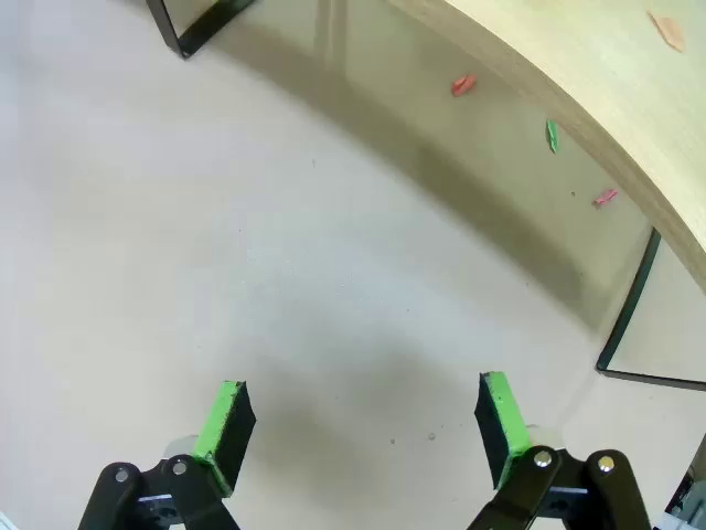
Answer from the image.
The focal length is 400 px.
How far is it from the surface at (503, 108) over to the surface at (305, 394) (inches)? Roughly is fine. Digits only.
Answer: 10
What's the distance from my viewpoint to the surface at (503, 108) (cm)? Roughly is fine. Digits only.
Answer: 27
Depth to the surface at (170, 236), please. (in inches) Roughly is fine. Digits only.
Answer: 9
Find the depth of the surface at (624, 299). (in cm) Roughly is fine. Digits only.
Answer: 27
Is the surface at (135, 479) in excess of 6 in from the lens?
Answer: nope
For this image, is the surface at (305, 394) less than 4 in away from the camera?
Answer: nope
